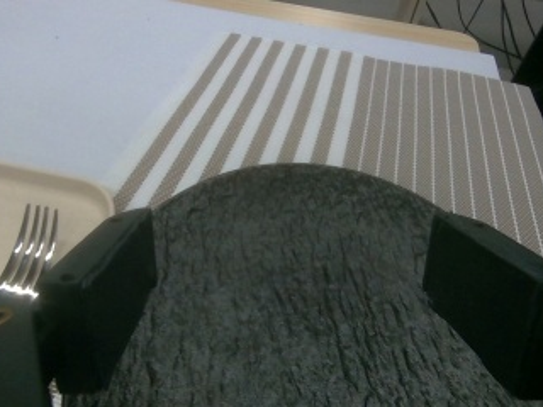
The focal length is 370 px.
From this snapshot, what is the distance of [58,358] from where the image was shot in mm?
66

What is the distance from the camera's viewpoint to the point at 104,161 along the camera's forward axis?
0.806 ft

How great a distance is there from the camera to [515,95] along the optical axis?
0.324m

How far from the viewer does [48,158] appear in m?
0.244

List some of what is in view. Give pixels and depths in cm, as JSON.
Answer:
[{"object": "plate", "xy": [296, 280], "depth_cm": 18.7}]

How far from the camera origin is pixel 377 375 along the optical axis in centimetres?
16.0

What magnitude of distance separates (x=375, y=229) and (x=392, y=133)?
0.107 meters

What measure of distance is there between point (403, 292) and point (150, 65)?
281 millimetres

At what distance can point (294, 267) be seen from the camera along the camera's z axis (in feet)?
0.627

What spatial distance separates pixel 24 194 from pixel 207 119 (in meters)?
0.134

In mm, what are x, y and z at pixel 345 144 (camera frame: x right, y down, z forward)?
(53, -42, 270)

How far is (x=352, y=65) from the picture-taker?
342 millimetres

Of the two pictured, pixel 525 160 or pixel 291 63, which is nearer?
pixel 525 160

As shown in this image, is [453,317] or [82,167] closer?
[453,317]

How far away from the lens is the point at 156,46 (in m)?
0.347

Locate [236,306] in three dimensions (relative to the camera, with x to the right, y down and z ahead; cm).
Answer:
(-1.7, 4.9, 17.6)

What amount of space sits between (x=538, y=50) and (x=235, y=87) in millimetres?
1167

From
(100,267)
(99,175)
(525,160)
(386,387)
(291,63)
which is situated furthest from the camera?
(291,63)
